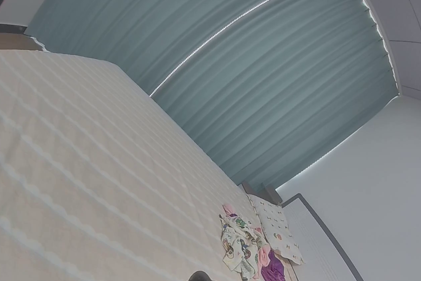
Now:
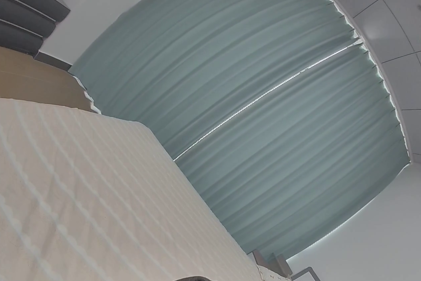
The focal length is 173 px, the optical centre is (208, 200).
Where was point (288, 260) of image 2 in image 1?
[277, 189]
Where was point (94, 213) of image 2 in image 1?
[60, 125]
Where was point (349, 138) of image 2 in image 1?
[335, 63]
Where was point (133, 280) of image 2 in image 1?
[106, 182]
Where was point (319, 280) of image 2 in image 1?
[309, 206]
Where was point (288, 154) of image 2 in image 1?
[269, 78]
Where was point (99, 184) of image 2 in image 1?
[65, 103]
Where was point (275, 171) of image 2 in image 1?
[257, 97]
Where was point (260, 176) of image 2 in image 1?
[241, 102]
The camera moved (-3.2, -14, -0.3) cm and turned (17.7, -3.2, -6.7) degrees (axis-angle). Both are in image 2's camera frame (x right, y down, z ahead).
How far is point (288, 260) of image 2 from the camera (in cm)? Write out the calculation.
Same point in image 1: (277, 189)
Lens distortion: too large to triangulate
Depth by eye ≈ 190.4 cm
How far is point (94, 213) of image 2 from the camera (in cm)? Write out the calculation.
Same point in image 1: (60, 125)
Lens distortion: too large to triangulate
Depth by eye ≈ 37.2 cm
